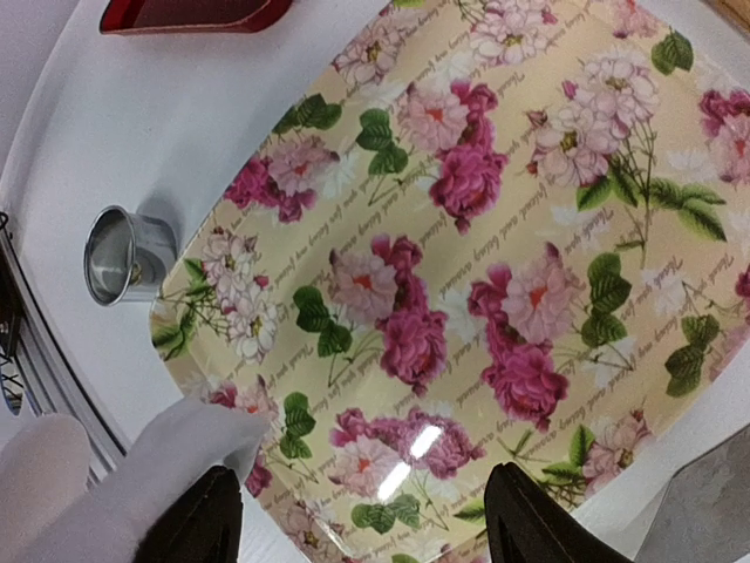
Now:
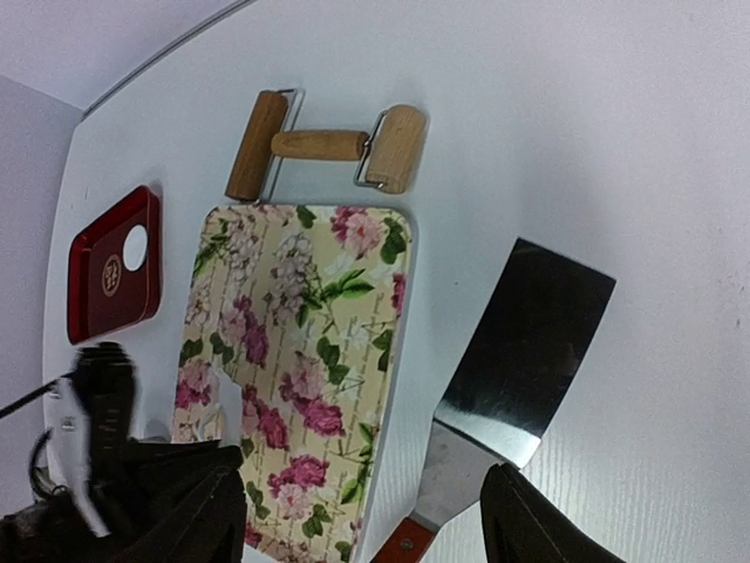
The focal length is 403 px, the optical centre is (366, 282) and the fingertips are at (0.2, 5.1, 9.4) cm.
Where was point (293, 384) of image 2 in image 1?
[507, 294]
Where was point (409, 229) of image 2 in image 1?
out of view
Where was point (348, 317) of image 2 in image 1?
[670, 253]
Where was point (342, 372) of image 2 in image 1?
[612, 333]
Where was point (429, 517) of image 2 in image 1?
out of view
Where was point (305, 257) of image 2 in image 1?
[640, 107]
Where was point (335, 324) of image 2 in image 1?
[645, 248]
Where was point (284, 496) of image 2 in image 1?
[355, 453]
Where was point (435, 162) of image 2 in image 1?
out of view
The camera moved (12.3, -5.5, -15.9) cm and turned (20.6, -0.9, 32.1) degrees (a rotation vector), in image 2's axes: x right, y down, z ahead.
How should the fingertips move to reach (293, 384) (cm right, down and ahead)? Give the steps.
Same point in image 1: (507, 294)
Lens distortion: small
Without the rotation = (507, 294) rotated by (-20.6, 0.9, -32.1) degrees = (545, 354)
Parallax in x = 545 - 293 = 252 px
Pixels from centre = 545 - 366 = 179 px
Depth = (focal length * move right - pixels from centre * move ahead) / parallax = (403 * 12.3 - 179 * (-15.9)) / 252 = (4956.9 - (-2846.1)) / 252 = 7803 / 252 = 31.0 cm
Right of the camera ~ -5.8 cm
Down from the camera ~ 8.1 cm
From the fingertips = (right, down, depth) - fingertips = (-5.8, 8.1, 31.0) - (0.2, 5.1, 9.4) = (-6.0, 3.0, 21.6) cm
Between the fingers? no
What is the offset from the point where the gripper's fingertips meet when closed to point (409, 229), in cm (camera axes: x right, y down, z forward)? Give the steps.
Same point in image 1: out of view, so can't triangulate
Depth by eye ~ 27.4 cm
Right of the camera = (x - centre x) * depth / focal length = (409 - 366) * 27.4 / 403 = 2.9 cm
Down from the camera = (y - centre y) * depth / focal length = (229 - 282) * 27.4 / 403 = -3.6 cm
From the fingertips = (right, down, depth) - fingertips = (2.9, -3.6, 27.4) - (0.2, 5.1, 9.4) = (2.7, -8.7, 18.0) cm
Between the fingers? no
